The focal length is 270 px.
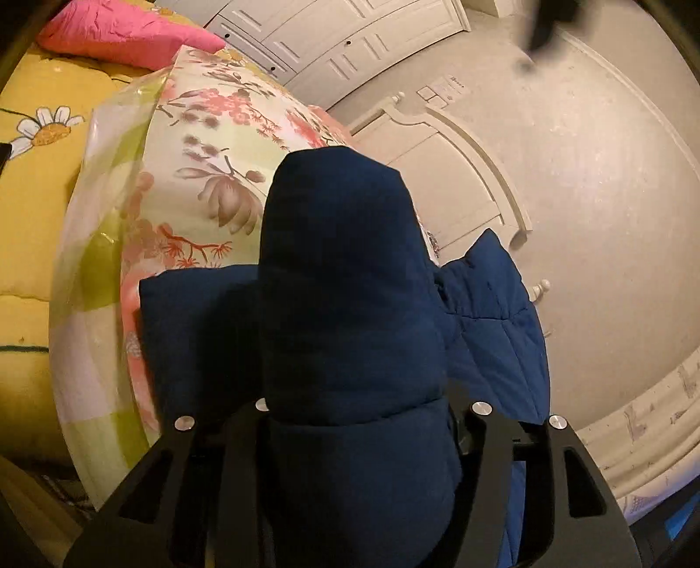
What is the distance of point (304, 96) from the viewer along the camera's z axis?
1612mm

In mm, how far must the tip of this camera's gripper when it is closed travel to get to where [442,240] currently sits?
1286

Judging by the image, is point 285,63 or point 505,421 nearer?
point 505,421

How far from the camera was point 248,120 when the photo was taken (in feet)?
0.716

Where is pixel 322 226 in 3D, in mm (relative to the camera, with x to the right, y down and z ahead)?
(-8, -17, 73)

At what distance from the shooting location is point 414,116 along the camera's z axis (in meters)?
1.460

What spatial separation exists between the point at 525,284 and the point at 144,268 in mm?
1361

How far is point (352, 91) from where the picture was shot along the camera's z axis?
1.713 m

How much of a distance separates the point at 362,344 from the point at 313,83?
6.959 ft

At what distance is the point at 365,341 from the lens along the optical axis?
0.227ft

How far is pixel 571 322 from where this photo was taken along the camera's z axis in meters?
0.953

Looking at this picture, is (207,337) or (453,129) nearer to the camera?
(207,337)

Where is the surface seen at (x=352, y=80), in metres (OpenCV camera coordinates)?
(0.012, -1.568, 1.594)

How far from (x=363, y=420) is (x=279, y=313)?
37mm

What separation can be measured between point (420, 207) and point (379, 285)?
1422 mm

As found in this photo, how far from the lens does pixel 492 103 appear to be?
122.4cm

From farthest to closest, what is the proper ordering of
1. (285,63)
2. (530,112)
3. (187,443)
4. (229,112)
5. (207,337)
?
(285,63) → (530,112) → (229,112) → (207,337) → (187,443)

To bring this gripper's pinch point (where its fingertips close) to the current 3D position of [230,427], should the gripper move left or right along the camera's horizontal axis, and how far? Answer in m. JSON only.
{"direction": "left", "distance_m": 0.037}

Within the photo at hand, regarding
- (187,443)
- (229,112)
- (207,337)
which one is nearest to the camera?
(187,443)

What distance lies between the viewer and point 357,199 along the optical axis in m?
0.074

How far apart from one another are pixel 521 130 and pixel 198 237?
171.2cm

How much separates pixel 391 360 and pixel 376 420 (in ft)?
0.054

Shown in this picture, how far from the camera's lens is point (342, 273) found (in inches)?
2.85

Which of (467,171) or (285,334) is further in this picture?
(467,171)

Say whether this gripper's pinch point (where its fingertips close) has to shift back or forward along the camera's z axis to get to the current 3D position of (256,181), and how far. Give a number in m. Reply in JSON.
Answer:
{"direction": "forward", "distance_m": 0.056}

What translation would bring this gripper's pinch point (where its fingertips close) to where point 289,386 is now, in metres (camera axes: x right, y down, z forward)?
(-0.018, -0.010, -0.060)

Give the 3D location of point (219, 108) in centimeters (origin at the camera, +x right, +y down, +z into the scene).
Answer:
(-12.5, -17.1, 19.1)
